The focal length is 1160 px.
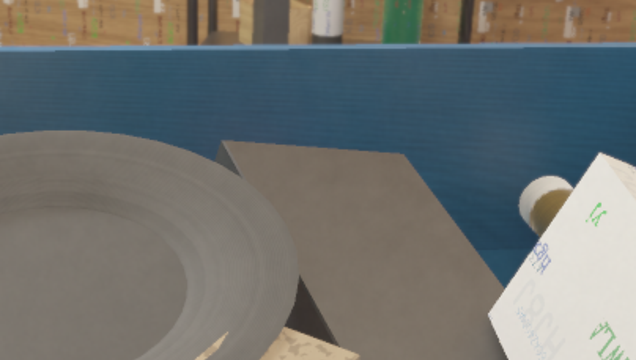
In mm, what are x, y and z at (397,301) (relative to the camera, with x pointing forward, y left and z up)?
(409, -28, -43)

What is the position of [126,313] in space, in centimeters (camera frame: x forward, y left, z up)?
(37.8, 6.3, -4.4)

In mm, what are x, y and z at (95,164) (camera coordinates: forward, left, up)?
(438, 85, 6)

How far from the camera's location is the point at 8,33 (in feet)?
9.209

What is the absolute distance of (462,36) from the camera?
2.170 metres

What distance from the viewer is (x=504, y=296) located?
0.416 m

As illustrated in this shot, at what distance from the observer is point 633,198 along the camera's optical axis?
14.49 inches

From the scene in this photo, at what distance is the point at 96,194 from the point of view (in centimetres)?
43.0

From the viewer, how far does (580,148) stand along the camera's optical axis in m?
0.651

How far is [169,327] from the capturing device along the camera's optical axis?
1.224ft

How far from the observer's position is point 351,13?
269.2 centimetres

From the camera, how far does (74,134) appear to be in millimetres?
449
